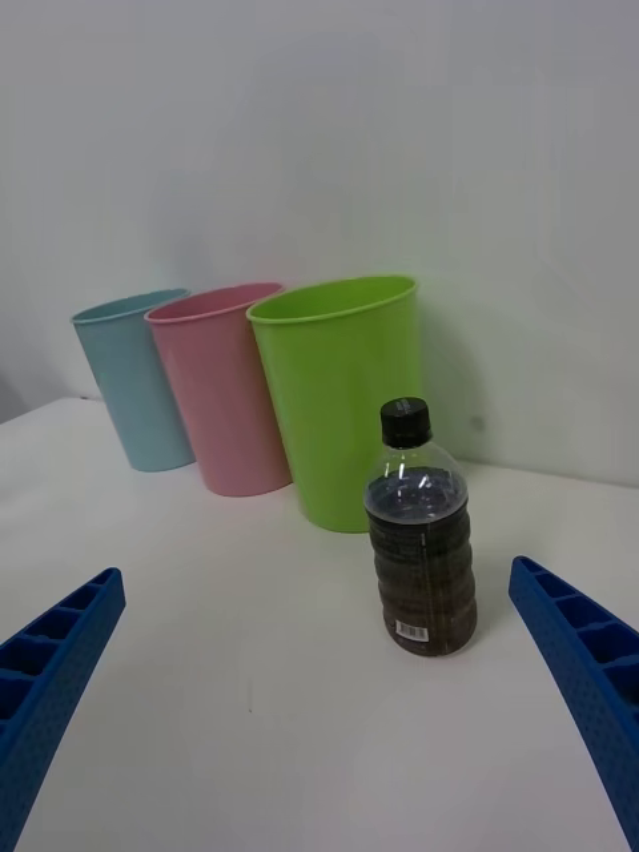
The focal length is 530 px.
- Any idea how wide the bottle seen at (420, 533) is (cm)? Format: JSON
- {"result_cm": 6.5}
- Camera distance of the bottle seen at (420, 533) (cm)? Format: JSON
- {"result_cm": 32.3}
